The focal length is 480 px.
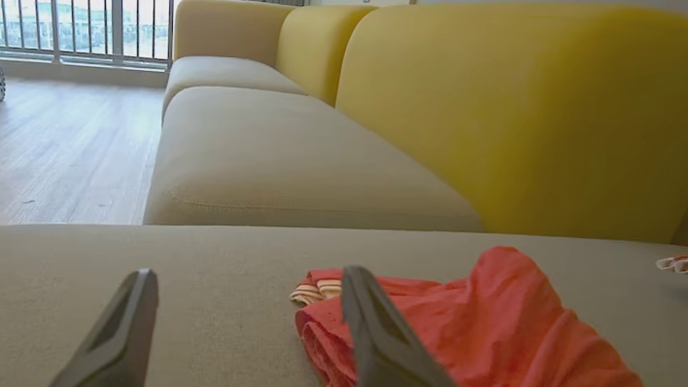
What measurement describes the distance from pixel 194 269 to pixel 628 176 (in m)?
0.728

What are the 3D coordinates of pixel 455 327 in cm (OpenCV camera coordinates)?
(7.3, 8.9, 32.8)

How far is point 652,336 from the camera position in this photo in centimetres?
45.3

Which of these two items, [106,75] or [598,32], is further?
[106,75]

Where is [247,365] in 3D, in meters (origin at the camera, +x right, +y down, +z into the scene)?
(-0.065, 0.117, 0.309)

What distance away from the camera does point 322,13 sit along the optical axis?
219.1cm

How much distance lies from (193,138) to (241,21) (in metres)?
2.074

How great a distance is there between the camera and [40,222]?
1252mm

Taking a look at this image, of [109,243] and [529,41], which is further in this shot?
[529,41]

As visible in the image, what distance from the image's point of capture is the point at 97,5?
3.457 m

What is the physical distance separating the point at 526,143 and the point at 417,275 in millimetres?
467

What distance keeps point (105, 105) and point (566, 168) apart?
2.735 m

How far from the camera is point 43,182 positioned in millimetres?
1518

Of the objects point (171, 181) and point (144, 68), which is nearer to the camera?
point (171, 181)

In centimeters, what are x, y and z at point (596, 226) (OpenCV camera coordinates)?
(40.9, 5.7, 87.0)

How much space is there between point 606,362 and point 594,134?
0.556 metres

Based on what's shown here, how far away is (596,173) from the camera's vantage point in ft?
2.755

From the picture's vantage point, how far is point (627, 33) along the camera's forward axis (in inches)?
31.32

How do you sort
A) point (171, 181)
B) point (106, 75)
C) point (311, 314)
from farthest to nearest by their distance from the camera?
point (106, 75), point (171, 181), point (311, 314)

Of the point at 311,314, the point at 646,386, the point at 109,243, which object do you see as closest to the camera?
the point at 311,314

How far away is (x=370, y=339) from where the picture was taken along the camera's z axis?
8.5 centimetres

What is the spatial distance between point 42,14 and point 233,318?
398.1 centimetres

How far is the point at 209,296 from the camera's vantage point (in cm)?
37.7
